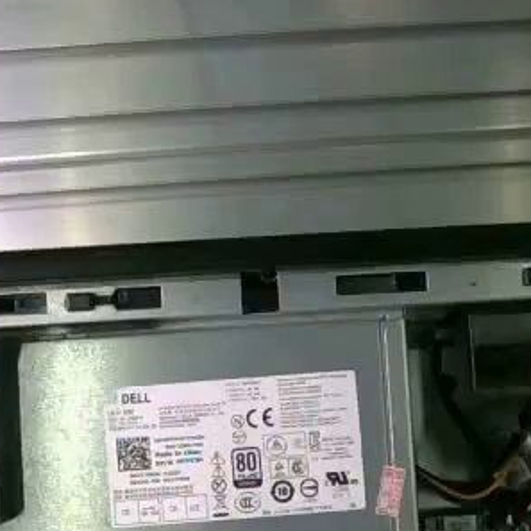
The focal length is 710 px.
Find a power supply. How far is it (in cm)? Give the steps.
Location: (210, 447)
Edge pixels: (21, 462), (410, 439)
Apparent span = √((410 - 21)² + (462 - 439)²) = 390 px
True span ≈ 11.8 cm
Distance from the camera = focal length · true span / apparent span = 710 · 11.8 / 390 = 21.5 cm
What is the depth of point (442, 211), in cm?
38.0
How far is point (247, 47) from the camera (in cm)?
38.2
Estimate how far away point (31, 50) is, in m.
0.380
